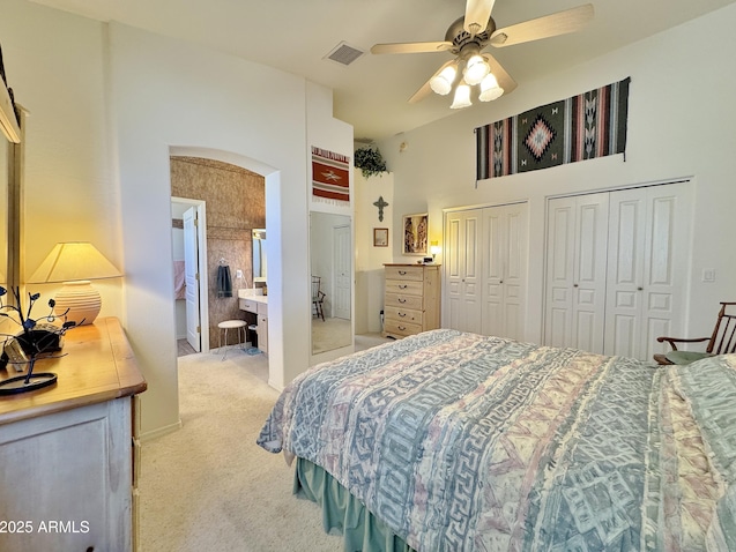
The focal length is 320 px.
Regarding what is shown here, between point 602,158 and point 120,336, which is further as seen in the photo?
point 602,158

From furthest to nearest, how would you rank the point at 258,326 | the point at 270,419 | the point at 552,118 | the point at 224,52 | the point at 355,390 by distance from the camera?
the point at 258,326
the point at 552,118
the point at 224,52
the point at 270,419
the point at 355,390

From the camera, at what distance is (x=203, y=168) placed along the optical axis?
434cm

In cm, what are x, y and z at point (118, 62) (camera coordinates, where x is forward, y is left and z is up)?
(229, 179, 153)

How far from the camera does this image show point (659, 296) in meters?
2.97

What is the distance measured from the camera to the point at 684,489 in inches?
33.5

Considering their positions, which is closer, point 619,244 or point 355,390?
point 355,390

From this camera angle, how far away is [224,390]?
10.5ft

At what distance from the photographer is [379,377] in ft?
5.26

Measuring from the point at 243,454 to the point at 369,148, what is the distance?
4.75 metres

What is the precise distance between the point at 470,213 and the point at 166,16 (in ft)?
12.0

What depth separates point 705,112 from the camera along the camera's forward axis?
105 inches

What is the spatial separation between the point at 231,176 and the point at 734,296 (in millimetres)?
5552

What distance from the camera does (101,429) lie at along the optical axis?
1040 millimetres

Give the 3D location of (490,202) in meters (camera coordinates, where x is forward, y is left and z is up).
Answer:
(4.08, -1.56, 0.94)

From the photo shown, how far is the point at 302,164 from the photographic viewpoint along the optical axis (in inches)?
128

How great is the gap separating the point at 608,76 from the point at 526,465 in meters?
3.79

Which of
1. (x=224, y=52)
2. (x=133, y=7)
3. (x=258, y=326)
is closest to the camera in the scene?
(x=133, y=7)

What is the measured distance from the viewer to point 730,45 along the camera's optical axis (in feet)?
8.26

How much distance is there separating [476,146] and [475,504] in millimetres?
4112

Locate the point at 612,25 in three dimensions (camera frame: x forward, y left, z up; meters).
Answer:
(2.67, -2.05, 2.09)

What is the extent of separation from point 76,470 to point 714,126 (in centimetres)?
449

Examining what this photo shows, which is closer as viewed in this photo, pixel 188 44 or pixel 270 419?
pixel 270 419
